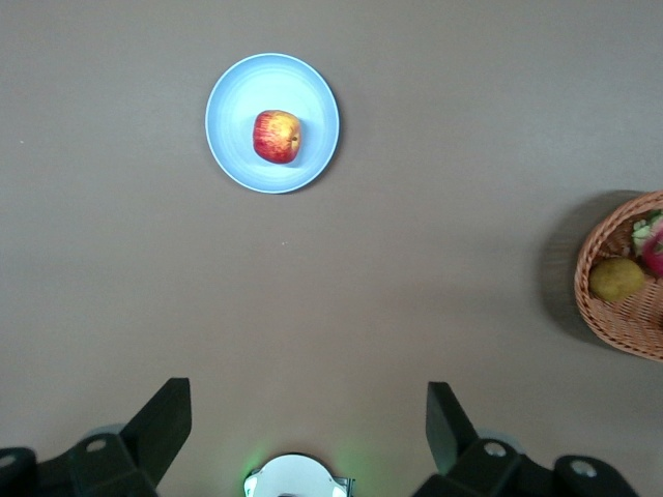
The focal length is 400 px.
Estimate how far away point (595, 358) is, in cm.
65.2
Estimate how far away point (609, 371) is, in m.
0.655
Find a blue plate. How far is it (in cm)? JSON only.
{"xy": [265, 82], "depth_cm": 59.4}
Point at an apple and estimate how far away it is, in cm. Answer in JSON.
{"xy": [277, 128], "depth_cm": 54.3}
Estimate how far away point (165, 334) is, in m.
0.696
